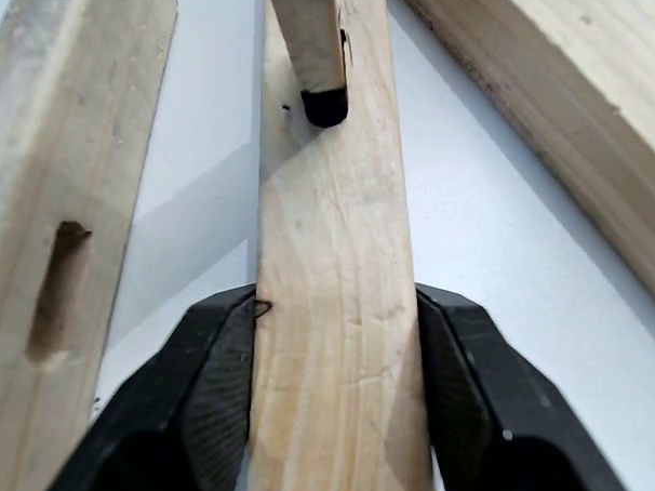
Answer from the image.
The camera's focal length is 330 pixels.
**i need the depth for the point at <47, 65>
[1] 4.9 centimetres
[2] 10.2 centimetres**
2

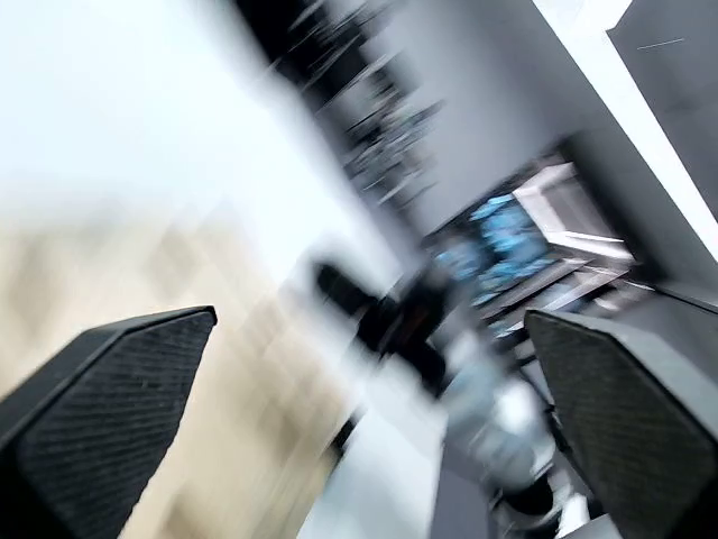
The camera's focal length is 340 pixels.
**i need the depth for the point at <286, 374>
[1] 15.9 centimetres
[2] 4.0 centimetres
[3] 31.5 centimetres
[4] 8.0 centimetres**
3

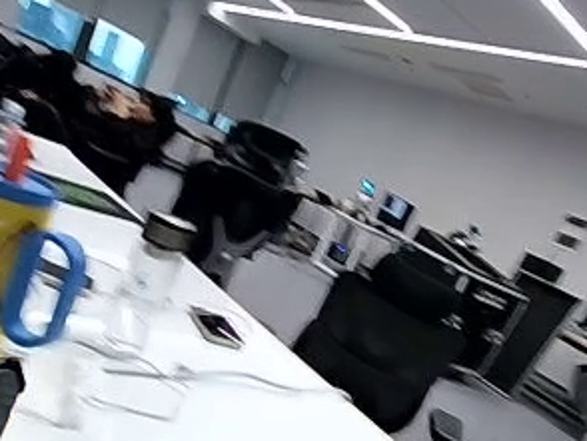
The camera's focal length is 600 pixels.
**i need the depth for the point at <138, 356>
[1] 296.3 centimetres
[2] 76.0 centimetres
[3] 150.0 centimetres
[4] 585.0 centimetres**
2

